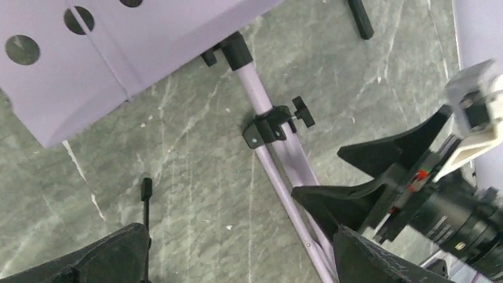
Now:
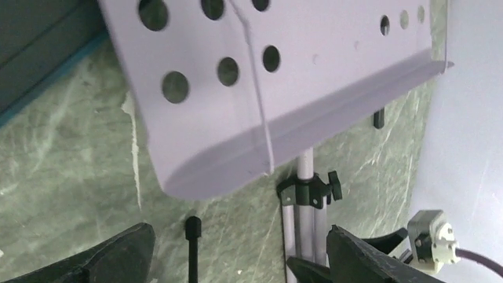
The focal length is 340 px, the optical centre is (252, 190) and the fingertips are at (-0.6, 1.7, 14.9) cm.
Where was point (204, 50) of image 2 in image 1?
[44, 7]
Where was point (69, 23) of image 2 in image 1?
out of view
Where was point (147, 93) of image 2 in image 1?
out of view
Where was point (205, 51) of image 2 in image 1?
[45, 8]
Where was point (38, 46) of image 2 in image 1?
out of view
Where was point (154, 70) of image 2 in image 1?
out of view
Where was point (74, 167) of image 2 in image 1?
[4, 154]
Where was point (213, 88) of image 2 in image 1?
[67, 39]
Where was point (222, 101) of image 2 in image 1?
[84, 50]
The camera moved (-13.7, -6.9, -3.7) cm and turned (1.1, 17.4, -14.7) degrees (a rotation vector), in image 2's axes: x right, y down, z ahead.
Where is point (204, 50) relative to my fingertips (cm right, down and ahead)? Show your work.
Same point in image 1: (44, 7)
Lens distortion: small
With the camera's turn undone = (44, 7) rotated by (-1.1, -17.4, 14.7) degrees = (-56, -103)
Parallax in x = -56 - 204 = -260 px
Pixels from centre = -56 - 252 = -308 px
Depth = (focal length × move right - pixels from centre × move ahead) / parallax = (340 × (-13.7) - (-308) × (-3.7)) / (-260) = (-4658 - 1139.6) / (-260) = -5797.6 / (-260) = 22.3 cm
Right of the camera = (x - centre x) × depth / focal length = (204 - 252) × 22.3 / 340 = -3.1 cm
Down from the camera = (y - centre y) × depth / focal length = (50 - 190) × 22.3 / 340 = -9.2 cm
Offset = (right, down, depth) - fingertips = (-3.1, -9.2, 22.3) - (-0.6, 1.7, 14.9) = (-2.5, -10.9, 7.4) cm
If I closed now, would that point be between the fingertips? no
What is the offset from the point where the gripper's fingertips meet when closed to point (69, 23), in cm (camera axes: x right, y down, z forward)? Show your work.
Same point in image 1: out of view, so can't triangulate
Depth by eye ≈ 18.3 cm
Right of the camera ≈ -10.0 cm
Down from the camera ≈ -9.1 cm
Offset = (right, down, depth) - fingertips = (-10.0, -9.1, 18.3) - (-0.6, 1.7, 14.9) = (-9.4, -10.8, 3.4) cm
If I closed now, would that point be between the fingertips? no
